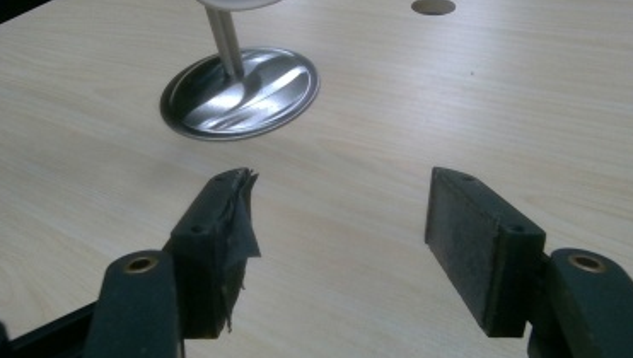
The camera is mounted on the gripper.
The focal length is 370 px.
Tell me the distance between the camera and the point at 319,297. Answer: 20.4 cm
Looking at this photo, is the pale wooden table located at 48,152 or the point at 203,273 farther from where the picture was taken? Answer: the pale wooden table located at 48,152
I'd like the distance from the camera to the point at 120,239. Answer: 24.4 cm
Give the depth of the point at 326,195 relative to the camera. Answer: 25.1 cm
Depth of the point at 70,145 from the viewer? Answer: 31.7 cm
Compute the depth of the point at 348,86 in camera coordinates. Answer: 33.2 cm
